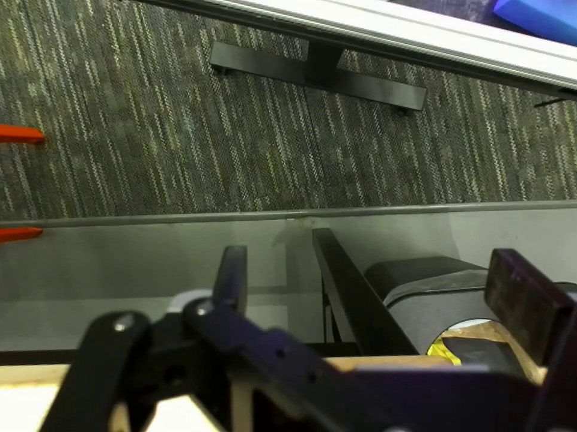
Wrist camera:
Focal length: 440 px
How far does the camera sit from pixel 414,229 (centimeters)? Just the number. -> 129.8
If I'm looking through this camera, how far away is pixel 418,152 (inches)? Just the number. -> 50.0
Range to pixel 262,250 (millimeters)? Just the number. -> 1300
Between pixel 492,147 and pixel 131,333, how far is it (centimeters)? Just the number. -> 134.1
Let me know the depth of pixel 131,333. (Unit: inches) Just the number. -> 4.0
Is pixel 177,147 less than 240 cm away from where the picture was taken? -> Yes
